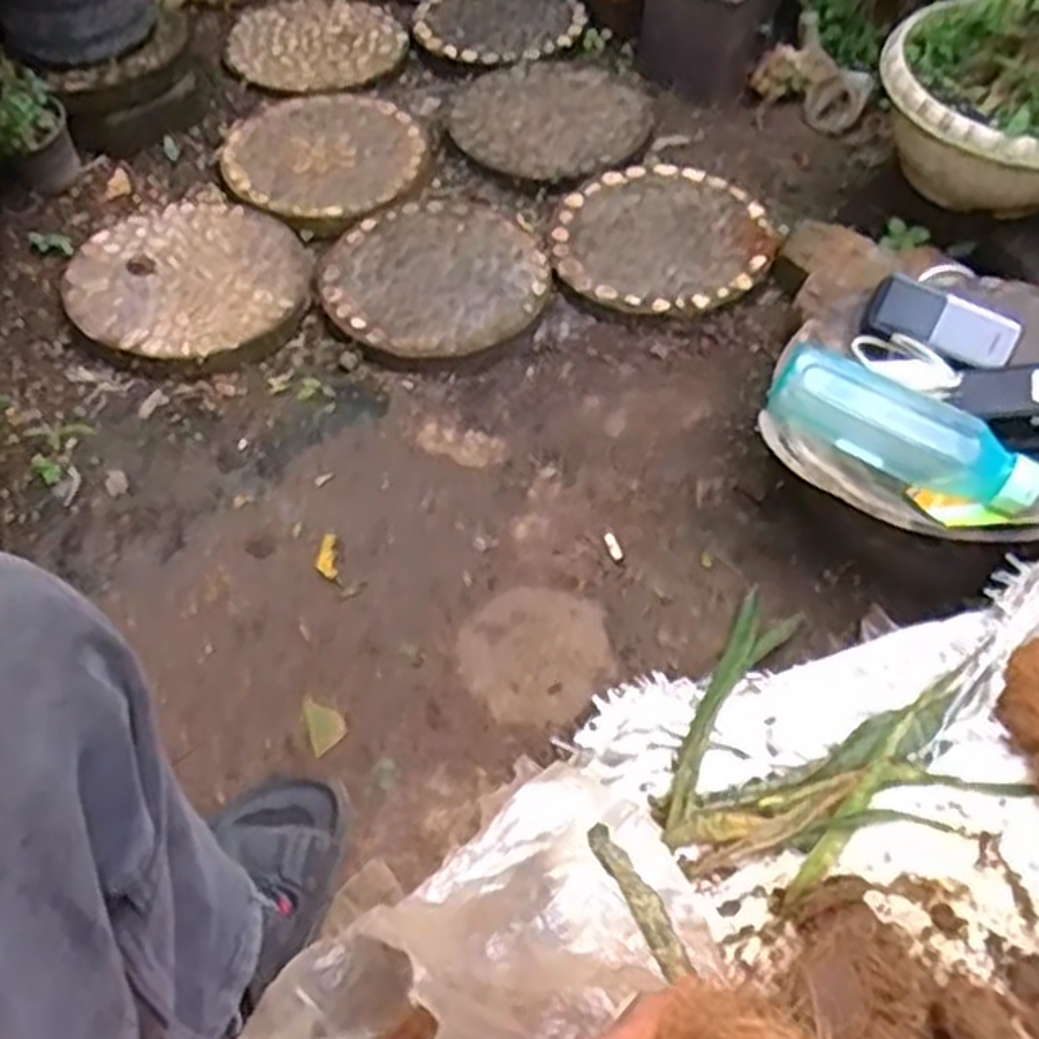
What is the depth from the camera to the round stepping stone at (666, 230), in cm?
118.6
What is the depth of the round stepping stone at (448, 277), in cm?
115.3
